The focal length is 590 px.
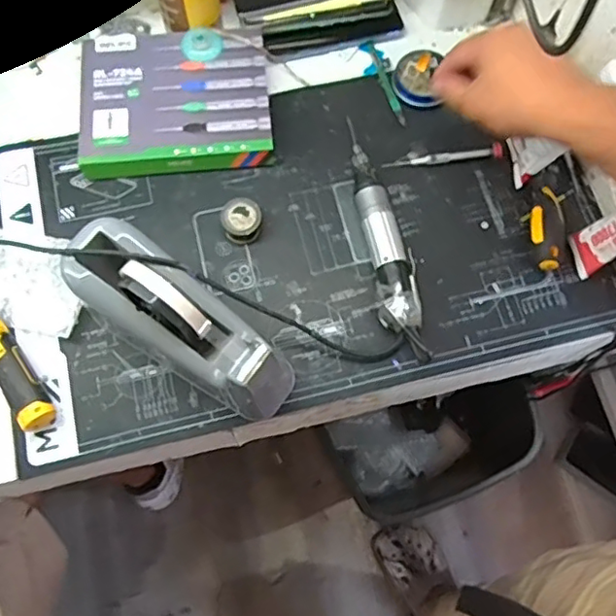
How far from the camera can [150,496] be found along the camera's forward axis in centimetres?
116.6

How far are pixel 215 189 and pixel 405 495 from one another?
681 mm

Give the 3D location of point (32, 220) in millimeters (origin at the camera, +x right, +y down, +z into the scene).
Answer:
(-270, -86, 578)

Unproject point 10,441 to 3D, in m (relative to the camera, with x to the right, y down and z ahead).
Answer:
(-0.264, 0.119, 0.524)

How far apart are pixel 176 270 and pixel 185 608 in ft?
3.11

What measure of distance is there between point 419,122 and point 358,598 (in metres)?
0.97

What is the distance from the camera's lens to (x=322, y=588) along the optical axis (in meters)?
1.21

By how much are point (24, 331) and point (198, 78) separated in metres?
0.30

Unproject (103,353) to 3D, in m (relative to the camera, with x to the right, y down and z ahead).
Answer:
(-0.188, 0.042, 0.542)

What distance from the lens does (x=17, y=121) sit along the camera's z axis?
61.1 cm

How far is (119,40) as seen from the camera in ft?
2.01

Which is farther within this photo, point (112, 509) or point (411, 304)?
point (112, 509)

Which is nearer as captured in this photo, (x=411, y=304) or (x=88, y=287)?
(x=88, y=287)

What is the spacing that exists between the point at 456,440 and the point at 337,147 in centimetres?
60.6

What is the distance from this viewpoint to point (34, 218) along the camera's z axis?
57.9 centimetres

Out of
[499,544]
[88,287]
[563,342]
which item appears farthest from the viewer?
[499,544]

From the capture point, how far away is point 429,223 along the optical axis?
59.0cm

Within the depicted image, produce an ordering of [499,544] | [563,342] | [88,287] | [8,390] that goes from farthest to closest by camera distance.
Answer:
[499,544] → [563,342] → [8,390] → [88,287]

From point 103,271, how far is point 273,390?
177mm

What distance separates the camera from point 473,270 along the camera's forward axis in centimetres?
57.9

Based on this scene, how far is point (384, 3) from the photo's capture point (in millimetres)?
635

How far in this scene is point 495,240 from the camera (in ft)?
1.93

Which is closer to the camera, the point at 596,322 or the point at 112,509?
the point at 596,322
